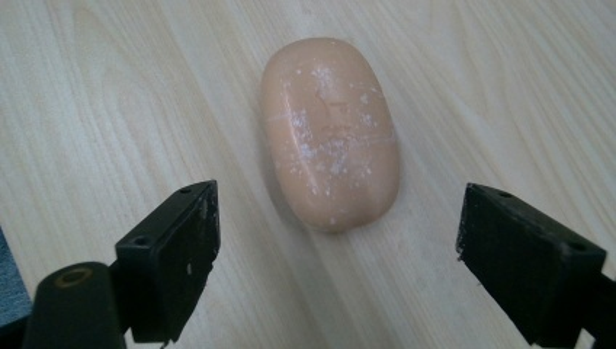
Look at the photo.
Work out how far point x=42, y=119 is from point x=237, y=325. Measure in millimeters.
136 mm.

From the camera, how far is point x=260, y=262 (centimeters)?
15.2 cm.

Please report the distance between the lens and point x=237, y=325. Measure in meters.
0.146 m.

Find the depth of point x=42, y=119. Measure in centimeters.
15.2 cm.

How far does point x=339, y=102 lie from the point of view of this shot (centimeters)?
13.9 cm.

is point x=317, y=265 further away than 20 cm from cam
No.

